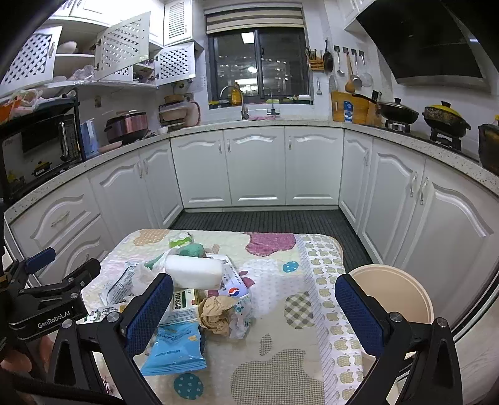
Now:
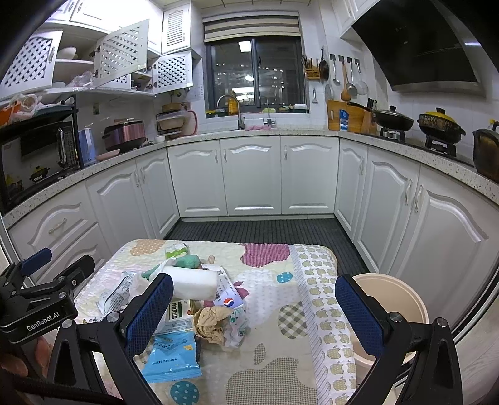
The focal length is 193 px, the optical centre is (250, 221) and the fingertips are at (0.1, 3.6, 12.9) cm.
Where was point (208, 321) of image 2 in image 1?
[213, 311]
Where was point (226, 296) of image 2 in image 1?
[231, 285]
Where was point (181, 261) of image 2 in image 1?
[184, 250]
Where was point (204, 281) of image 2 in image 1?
[208, 270]
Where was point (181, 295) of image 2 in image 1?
[185, 284]
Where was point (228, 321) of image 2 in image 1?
[233, 311]
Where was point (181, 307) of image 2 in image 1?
[186, 297]
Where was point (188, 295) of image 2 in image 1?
[192, 285]
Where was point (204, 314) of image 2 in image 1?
[209, 304]
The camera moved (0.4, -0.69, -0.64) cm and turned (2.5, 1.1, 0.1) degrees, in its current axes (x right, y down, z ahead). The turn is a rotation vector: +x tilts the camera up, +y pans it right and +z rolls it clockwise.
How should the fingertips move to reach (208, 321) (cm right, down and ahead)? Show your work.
In image 1: (213, 311)
Lens distortion: too large to triangulate
Depth ≈ 24.3 cm
Right of the camera ≈ -6.0 cm
Down from the camera ≈ 14.2 cm
From the fingertips = (right, down, depth) − fingertips = (-6.0, 14.2, 24.3) − (0.1, 3.6, 12.9) = (-6.1, 10.6, 11.4) cm
Between the fingers? no
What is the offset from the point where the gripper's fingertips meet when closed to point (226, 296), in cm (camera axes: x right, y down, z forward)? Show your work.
In image 1: (231, 285)
Lens distortion: small
Without the rotation = (231, 285) rotated by (-2.5, -1.1, -0.1) degrees = (227, 295)
Shift in x = 227 − 226 = 1 px, too small to triangulate
Depth ≈ 31.4 cm
Right of the camera ≈ -4.2 cm
Down from the camera ≈ 13.0 cm
From the fingertips = (right, down, depth) − fingertips = (-4.2, 13.0, 31.4) − (0.1, 3.6, 12.9) = (-4.3, 9.4, 18.5) cm
Between the fingers? no
